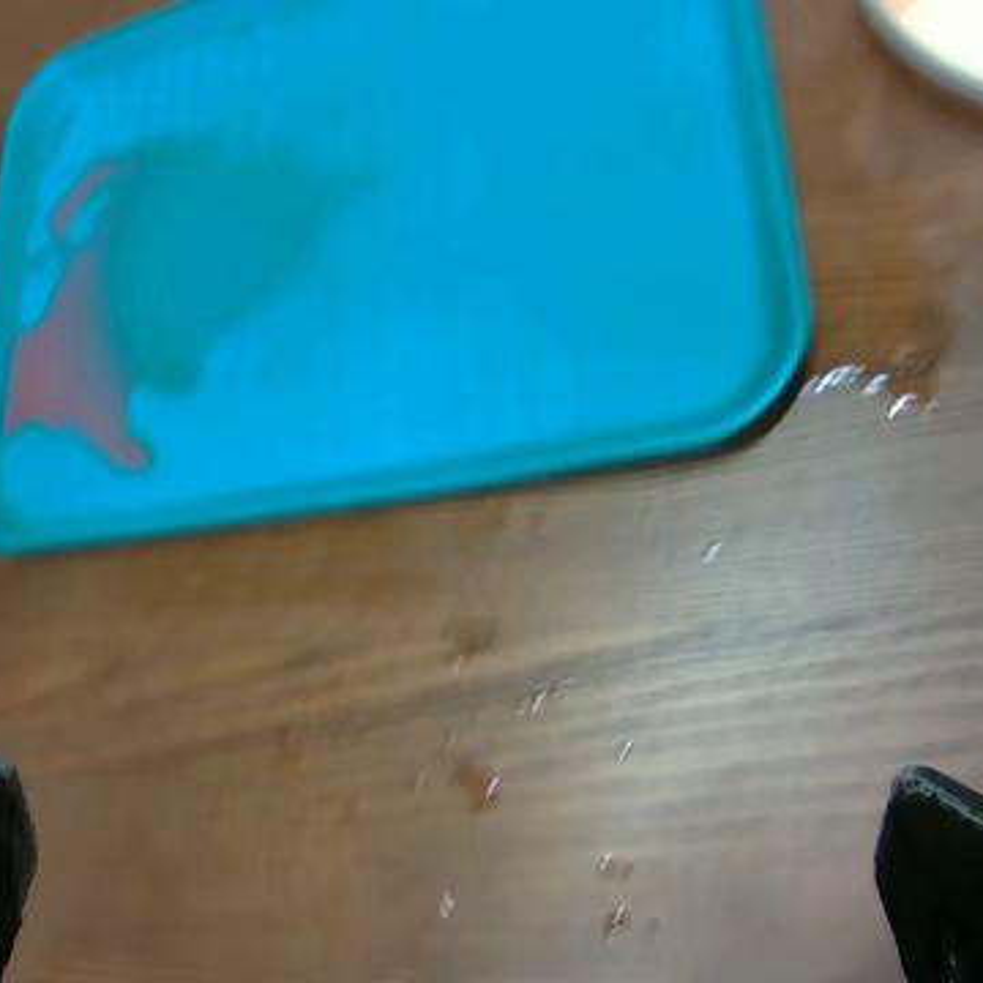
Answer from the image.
<question>How far apart are the jaw tips and the light blue plate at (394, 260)? I need it in mm. Number only.</question>
<answer>337</answer>
